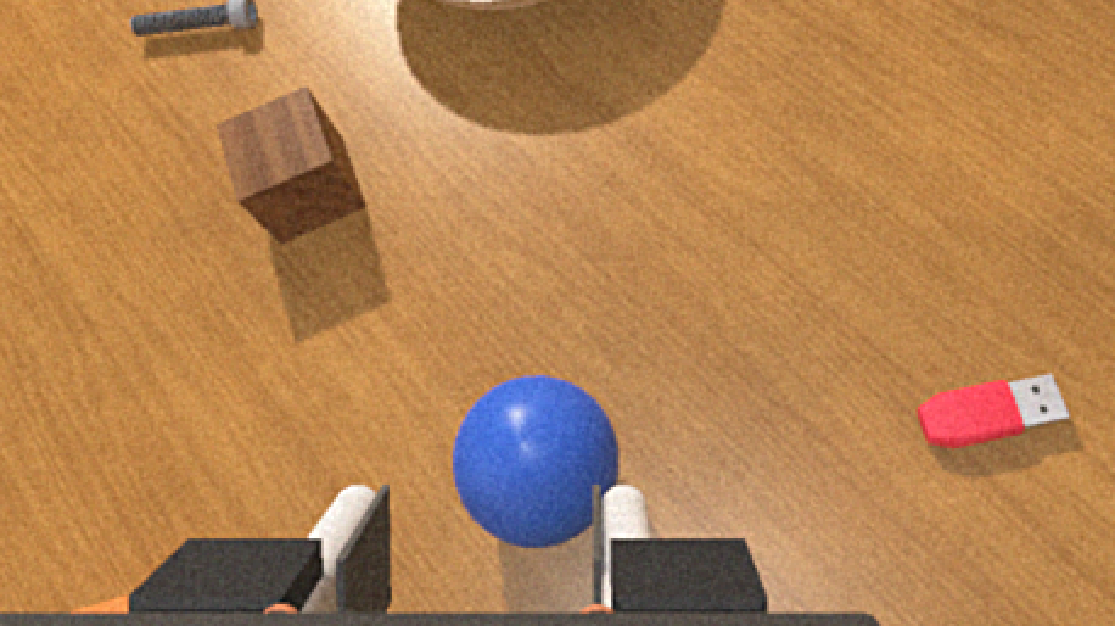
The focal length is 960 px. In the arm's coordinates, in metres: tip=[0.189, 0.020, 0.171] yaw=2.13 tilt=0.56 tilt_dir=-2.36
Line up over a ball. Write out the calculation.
Ball: at (534, 461)
Spot straight below the gripper: (584, 603)
Error right in the picture ≈ -0.005 m
Error up in the picture ≈ 0.027 m
Picture right, in the arm's axes = (cos(yaw), sin(yaw)) = (cos(2.13), sin(2.13)) = (-0.531, 0.848)
Picture up, in the arm's axes = (-sin(yaw), cos(yaw)) = (-0.848, -0.531)
Move = error right · picture right + error up · picture up = -0.005 · (-0.531, 0.848) + 0.027 · (-0.848, -0.531) = (-0.020, -0.019) m
New position = tip + move = (0.189, 0.020) + (-0.020, -0.019) = (0.169, 0.001) m
Distance to move = √((-0.020)² + (-0.019)²) = 0.028 m
Lined up already (within 0.02 m)? 0.028 ≥ 0.02, so no
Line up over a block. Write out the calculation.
Block: at (290, 166)
Spot straight below the gripper: (584, 603)
Error right in the picture ≈ -0.084 m
Error up in the picture ≈ 0.120 m
Picture right, in the arm's axes = (cos(yaw), sin(yaw)) = (cos(2.13), sin(2.13)) = (-0.531, 0.848)
Picture up, in the arm's axes = (-sin(yaw), cos(yaw)) = (-0.848, -0.531)
Move = error right · picture right + error up · picture up = -0.084 · (-0.531, 0.848) + 0.120 · (-0.848, -0.531) = (-0.057, -0.135) m
New position = tip + move = (0.189, 0.020) + (-0.057, -0.135) = (0.132, -0.115) m
Distance to move = √((-0.057)² + (-0.135)²) = 0.147 m
Lined up already (within 0.02 m)? 0.147 ≥ 0.02, so no
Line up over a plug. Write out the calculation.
Plug: at (992, 412)
Spot straight below the gripper: (584, 603)
Error right in the picture ≈ 0.108 m
Error up in the picture ≈ 0.043 m
Picture right, in the arm's axes = (cos(yaw), sin(yaw)) = (cos(2.13), sin(2.13)) = (-0.531, 0.848)
Picture up, in the arm's axes = (-sin(yaw), cos(yaw)) = (-0.848, -0.531)
Move = error right · picture right + error up · picture up = 0.108 · (-0.531, 0.848) + 0.043 · (-0.848, -0.531) = (-0.094, 0.069) m
New position = tip + move = (0.189, 0.020) + (-0.094, 0.069) = (0.095, 0.089) m
Distance to move = √((-0.094)² + 0.069²) = 0.117 m
Lined up already (within 0.02 m)? 0.117 ≥ 0.02, so no
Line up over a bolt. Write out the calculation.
Bolt: at (198, 18)
Spot straight below the gripper: (584, 603)
Error right in the picture ≈ -0.140 m
Error up in the picture ≈ 0.200 m
Picture right, in the arm's axes = (cos(yaw), sin(yaw)) = (cos(2.13), sin(2.13)) = (-0.531, 0.848)
Picture up, in the arm's axes = (-sin(yaw), cos(yaw)) = (-0.848, -0.531)
Move = error right · picture right + error up · picture up = -0.140 · (-0.531, 0.848) + 0.200 · (-0.848, -0.531) = (-0.095, -0.225) m
New position = tip + move = (0.189, 0.020) + (-0.095, -0.225) = (0.094, -0.205) m
Distance to move = √((-0.095)² + (-0.225)²) = 0.244 m
Lined up already (within 0.02 m)? 0.244 ≥ 0.02, so no
